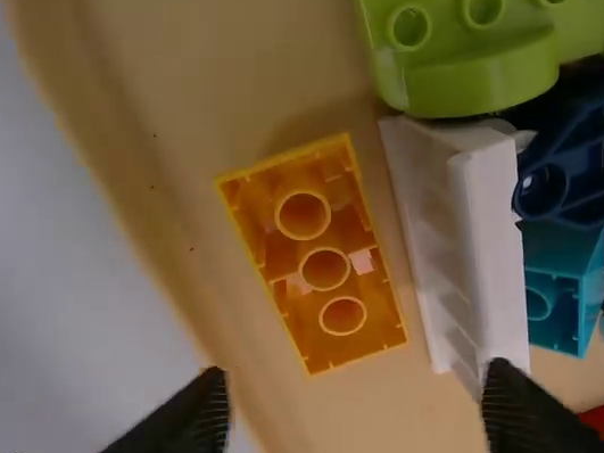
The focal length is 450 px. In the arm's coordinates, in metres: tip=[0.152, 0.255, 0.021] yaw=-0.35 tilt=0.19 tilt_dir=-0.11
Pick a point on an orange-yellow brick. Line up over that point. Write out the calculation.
Orange-yellow brick: pixel (324, 271)
Where the gripper would land: (334, 305)
Error right in the image ≈ -0.002 m
Error up in the image ≈ 0.010 m
Image right, in the arm's axes = (cos(yaw), sin(yaw)) = (cos(-0.35), sin(-0.35)) = (0.939, -0.343)
Image up, in the arm's axes = (-sin(yaw), cos(yaw)) = (0.343, 0.939)
Move = error right × image right + error up × image up = -0.002 × (0.939, -0.343) + 0.010 × (0.343, 0.939) = (0.002, 0.010) m
New position = tip + move = (0.152, 0.255) + (0.002, 0.010) = (0.154, 0.265) m
Length of the move = √(0.002² + 0.010²) = 0.010 m
Lined up before moving (within 0.02 m)? 0.010 < 0.02, so yes
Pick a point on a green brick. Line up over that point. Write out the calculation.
Green brick: pixel (470, 29)
Where the gripper would land: (334, 305)
Error right in the image ≈ 0.030 m
Error up in the image ≈ 0.069 m
Image right, in the arm's axes = (cos(yaw), sin(yaw)) = (cos(-0.35), sin(-0.35)) = (0.939, -0.343)
Image up, in the arm's axes = (-sin(yaw), cos(yaw)) = (0.343, 0.939)
Move = error right × image right + error up × image up = 0.030 × (0.939, -0.343) + 0.069 × (0.343, 0.939) = (0.052, 0.055) m
New position = tip + move = (0.152, 0.255) + (0.052, 0.055) = (0.204, 0.310) m
Length of the move = √(0.052² + 0.055²) = 0.076 m
Lined up before moving (within 0.02 m)? 0.076 ≥ 0.02, so no
